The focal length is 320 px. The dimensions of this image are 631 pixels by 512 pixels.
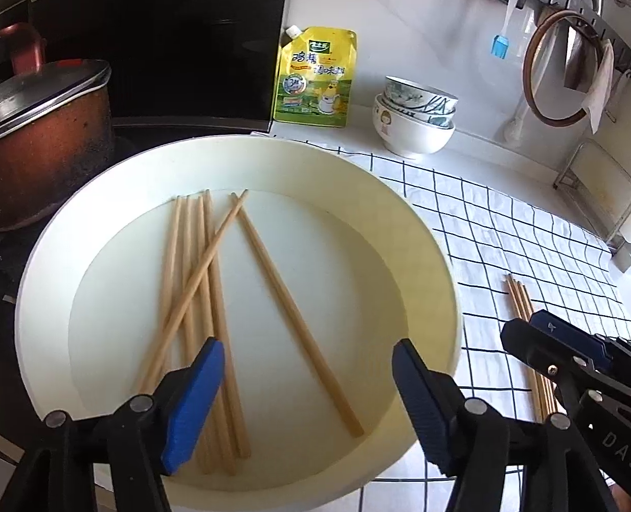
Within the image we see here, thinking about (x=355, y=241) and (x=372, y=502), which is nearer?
(x=372, y=502)

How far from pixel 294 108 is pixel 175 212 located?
1.042ft

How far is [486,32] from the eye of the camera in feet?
1.280

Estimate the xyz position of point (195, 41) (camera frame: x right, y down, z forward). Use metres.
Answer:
(-0.174, -0.319, 0.358)

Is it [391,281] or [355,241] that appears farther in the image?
[355,241]

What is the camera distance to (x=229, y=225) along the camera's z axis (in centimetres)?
25.9

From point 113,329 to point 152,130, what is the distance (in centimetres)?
37.7

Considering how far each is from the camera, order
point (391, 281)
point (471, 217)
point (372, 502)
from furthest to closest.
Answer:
point (471, 217) > point (391, 281) > point (372, 502)

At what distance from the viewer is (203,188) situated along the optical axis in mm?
290

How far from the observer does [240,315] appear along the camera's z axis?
0.700ft

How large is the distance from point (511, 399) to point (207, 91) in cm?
55.6

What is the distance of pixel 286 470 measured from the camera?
147 millimetres

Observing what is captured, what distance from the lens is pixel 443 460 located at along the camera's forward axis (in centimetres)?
6.4

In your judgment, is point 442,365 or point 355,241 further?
point 355,241

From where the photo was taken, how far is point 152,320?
0.197m

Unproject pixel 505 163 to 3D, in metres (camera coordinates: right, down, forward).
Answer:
(0.414, -0.204, 0.571)

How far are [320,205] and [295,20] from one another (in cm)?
35.4

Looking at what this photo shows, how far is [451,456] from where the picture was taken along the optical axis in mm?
61

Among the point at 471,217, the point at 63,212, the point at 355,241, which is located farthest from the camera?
the point at 471,217

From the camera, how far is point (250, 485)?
0.447ft

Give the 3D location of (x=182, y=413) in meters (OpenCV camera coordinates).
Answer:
(-0.037, 0.043, 0.073)

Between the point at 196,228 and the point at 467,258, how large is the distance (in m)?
0.293

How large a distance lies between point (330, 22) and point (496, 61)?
31.1 cm
